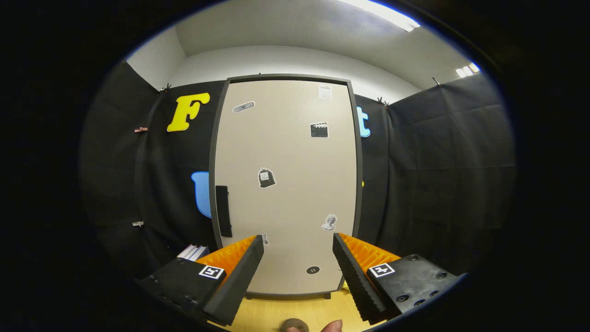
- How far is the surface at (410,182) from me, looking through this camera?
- Maybe 32.4 in.
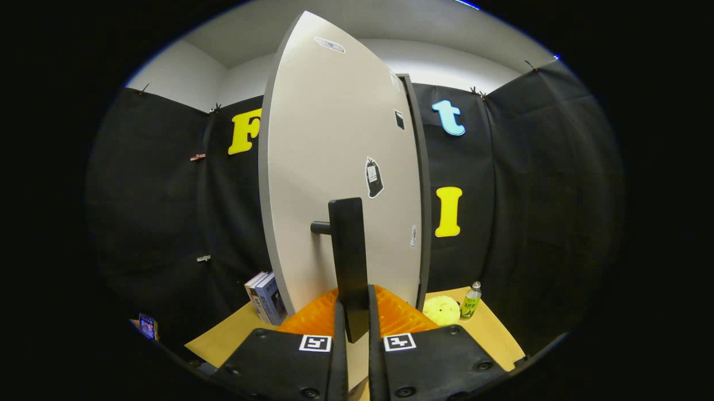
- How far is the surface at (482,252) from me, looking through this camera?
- Maybe 37.7 in.
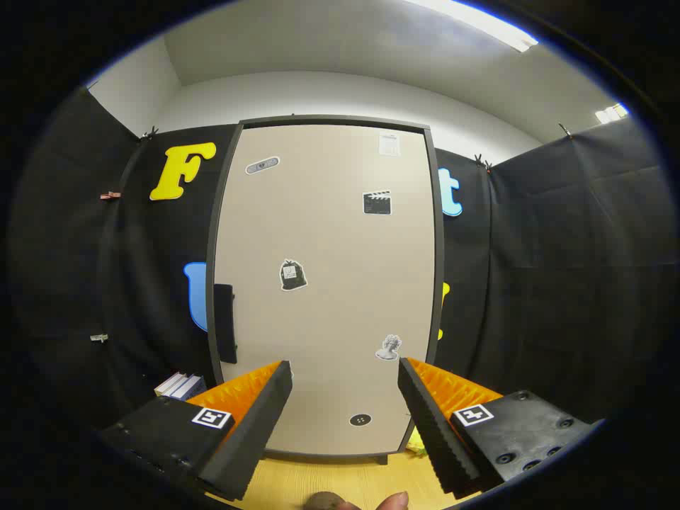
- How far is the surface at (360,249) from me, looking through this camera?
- Maybe 14.4 in.
